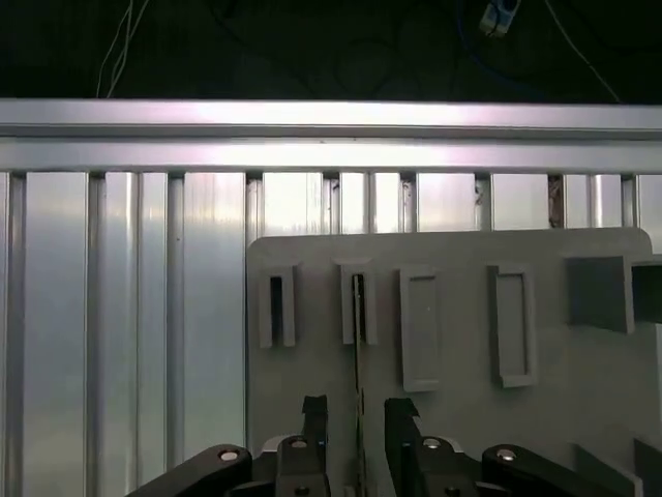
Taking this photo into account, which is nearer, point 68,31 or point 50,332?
point 50,332

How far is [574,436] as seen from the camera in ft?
0.672

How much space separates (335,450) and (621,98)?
129.5 cm

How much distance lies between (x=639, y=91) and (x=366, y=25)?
2.490 feet

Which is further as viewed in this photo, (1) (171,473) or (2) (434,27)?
(2) (434,27)

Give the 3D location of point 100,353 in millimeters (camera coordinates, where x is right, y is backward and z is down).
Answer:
(-116, -206, 50)

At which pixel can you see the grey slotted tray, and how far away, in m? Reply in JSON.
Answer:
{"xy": [580, 383], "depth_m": 0.206}

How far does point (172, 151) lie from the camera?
21.1 centimetres

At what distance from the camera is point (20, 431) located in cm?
20.4

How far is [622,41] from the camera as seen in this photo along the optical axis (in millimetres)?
1096

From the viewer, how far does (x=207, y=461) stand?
0.104 meters

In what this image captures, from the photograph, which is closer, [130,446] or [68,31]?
[130,446]

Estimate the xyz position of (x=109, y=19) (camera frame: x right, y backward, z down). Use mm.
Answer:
(-570, -1050, -610)

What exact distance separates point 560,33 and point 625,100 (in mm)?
253

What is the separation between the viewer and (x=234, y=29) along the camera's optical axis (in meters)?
1.055

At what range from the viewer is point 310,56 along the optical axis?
105.8cm

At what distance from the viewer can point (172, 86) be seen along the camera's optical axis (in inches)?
41.12

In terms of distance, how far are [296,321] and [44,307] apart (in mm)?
129
